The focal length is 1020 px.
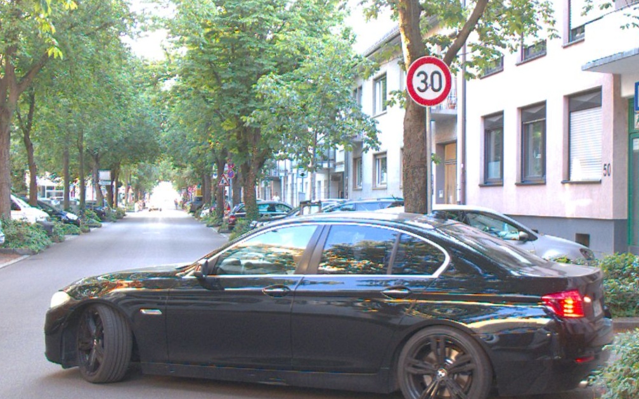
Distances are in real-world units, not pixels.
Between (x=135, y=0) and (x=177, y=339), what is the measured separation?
27015 millimetres

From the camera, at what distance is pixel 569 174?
2390cm

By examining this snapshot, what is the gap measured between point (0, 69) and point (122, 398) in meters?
26.7

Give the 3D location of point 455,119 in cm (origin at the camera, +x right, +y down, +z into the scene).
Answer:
(441, -248, 3332)

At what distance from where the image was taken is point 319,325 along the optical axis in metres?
7.78

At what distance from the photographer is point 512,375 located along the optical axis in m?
7.29

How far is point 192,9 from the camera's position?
30.8m

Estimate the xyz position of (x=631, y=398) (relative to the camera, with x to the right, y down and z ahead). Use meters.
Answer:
(1.84, 1.12, 6.06)

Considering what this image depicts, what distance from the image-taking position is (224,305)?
812 cm

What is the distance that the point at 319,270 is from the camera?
7947 mm

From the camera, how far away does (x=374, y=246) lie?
8.85 meters

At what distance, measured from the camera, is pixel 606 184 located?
21622 millimetres

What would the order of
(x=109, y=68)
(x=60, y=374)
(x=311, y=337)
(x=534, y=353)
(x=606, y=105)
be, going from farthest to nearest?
(x=109, y=68), (x=606, y=105), (x=60, y=374), (x=311, y=337), (x=534, y=353)

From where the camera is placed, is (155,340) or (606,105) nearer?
(155,340)

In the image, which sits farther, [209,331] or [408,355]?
[209,331]

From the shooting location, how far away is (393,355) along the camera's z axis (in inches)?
300

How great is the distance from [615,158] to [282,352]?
48.9 ft

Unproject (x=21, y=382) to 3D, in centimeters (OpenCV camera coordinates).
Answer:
(-251, 147, 859)

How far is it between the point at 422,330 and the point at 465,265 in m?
0.61

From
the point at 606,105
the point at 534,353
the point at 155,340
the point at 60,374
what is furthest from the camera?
the point at 606,105

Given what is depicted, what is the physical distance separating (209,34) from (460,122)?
35.7 feet

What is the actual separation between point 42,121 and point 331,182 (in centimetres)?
2143

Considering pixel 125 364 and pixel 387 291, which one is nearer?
pixel 387 291
